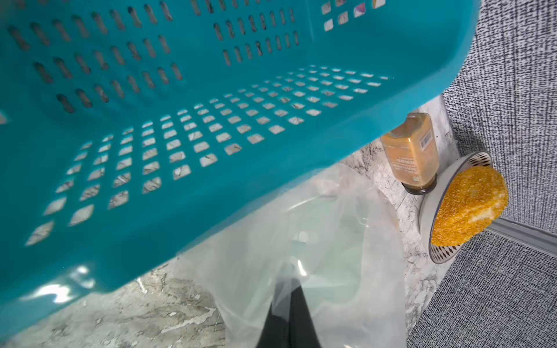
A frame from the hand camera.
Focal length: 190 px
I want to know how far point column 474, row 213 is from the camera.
Somewhere near 31cm.
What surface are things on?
They are on a light, marbled surface with grey and brownish veining.
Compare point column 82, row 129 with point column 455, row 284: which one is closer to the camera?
Closer: point column 82, row 129
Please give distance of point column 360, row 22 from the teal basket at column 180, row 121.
Estimated: 14cm.
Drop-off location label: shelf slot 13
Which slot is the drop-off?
Shelf slot 13
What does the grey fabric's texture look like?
It has a speckled, woven texture of lighter and darker grey.
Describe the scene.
A large teal plastic basket with rows of holes fills much of the upper left, above a marbled surface. Below it is a translucent white plastic bag or sheet, with dark gripper tips at the bottom edge. To the right are a small bottle with tan contents and a dark cap, and a bowl holding something orange-yellow and crumbly-looking, next to grey woven fabric.
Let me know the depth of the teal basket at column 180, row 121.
I'd estimate 11cm.
